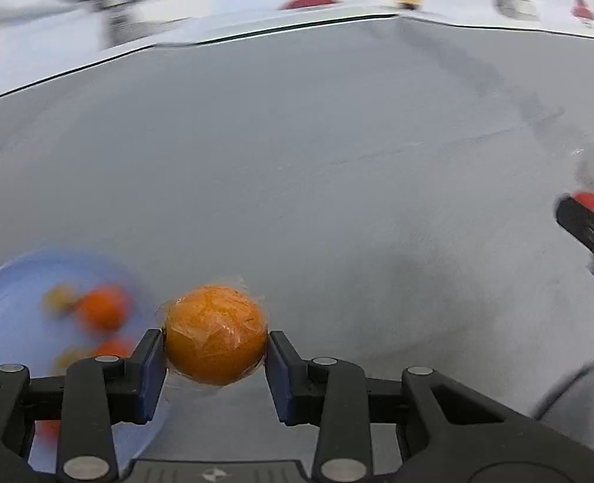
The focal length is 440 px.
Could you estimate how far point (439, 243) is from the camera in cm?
38.5

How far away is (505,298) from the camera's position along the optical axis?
0.366 meters

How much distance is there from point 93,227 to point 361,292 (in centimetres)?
23.5

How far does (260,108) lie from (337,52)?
13.3cm

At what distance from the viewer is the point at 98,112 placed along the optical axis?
410 mm

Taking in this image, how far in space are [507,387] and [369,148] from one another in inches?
10.14

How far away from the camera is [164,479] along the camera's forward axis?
5.6cm

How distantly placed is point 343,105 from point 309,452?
13.20 inches

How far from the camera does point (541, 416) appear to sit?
315 millimetres

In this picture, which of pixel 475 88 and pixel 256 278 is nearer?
pixel 256 278

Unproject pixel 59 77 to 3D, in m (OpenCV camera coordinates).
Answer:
(-0.270, -0.194, 0.431)

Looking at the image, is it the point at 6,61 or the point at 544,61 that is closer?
the point at 6,61

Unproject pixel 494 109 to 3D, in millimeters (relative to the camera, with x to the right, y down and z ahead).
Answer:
(243, -154, 476)

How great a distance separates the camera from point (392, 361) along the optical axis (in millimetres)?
329

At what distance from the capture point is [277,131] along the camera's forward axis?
0.422 meters

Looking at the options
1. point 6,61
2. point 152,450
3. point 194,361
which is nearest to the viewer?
point 194,361

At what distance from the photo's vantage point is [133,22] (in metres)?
0.482
